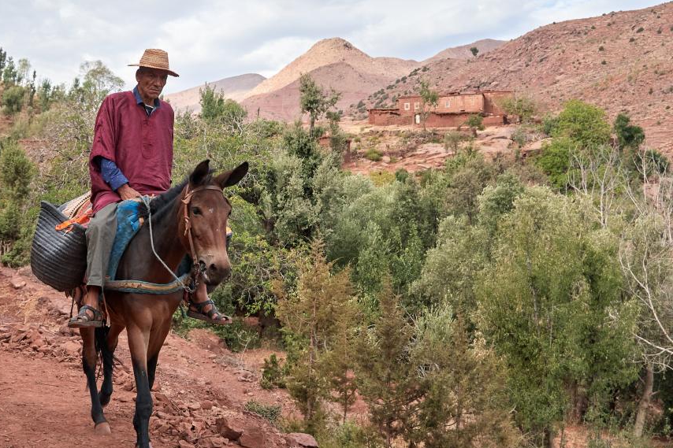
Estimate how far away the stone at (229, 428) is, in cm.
657.4
